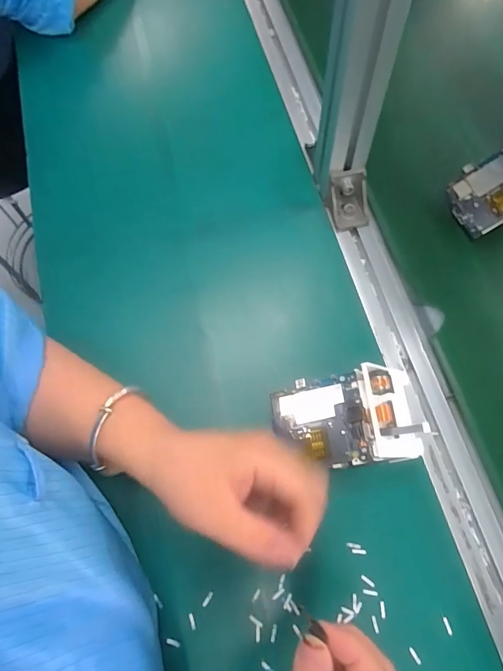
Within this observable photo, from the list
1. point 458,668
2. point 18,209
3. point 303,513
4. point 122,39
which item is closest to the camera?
point 303,513

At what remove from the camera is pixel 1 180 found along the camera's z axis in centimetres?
84.0

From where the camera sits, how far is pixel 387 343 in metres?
0.41

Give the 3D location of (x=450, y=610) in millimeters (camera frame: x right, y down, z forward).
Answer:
(152, 211, 307)

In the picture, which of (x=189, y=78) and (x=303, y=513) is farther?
(x=189, y=78)

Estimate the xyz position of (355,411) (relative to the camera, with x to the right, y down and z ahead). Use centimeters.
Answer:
(8.1, 6.0, 32.7)

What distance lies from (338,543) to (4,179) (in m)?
0.86

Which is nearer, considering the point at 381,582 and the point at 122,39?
the point at 381,582

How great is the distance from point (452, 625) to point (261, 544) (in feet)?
0.64

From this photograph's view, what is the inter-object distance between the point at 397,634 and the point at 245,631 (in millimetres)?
115

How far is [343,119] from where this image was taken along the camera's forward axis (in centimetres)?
39.5

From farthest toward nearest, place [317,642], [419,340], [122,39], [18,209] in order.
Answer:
[18,209] > [122,39] > [419,340] > [317,642]

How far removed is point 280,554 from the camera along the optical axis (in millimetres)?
231

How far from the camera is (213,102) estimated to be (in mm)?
708

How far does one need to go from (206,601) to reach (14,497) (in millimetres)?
191

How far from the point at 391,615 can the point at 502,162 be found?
0.43 metres

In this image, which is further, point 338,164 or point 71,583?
point 338,164

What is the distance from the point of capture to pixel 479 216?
1.416 feet

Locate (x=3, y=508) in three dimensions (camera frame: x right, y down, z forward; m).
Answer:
(-0.114, 0.081, 0.196)

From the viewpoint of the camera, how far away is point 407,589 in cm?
31.5

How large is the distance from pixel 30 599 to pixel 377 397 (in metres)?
0.26

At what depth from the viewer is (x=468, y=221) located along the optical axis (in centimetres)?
43.5

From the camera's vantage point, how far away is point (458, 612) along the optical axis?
30.7 centimetres
